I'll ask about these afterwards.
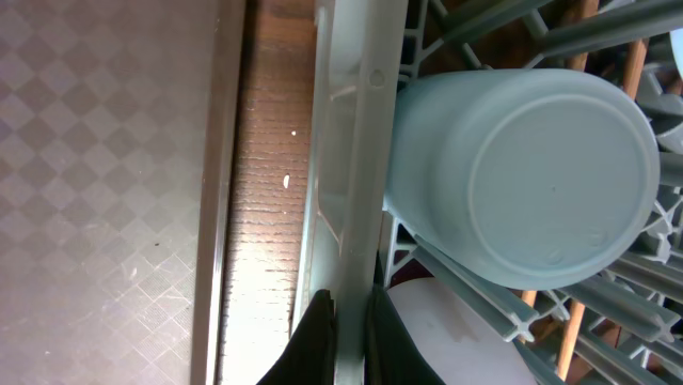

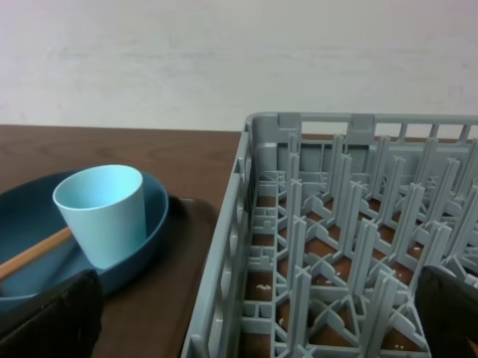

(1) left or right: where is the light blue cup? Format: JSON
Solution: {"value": "left"}
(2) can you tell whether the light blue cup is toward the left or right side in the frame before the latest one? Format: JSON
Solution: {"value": "right"}
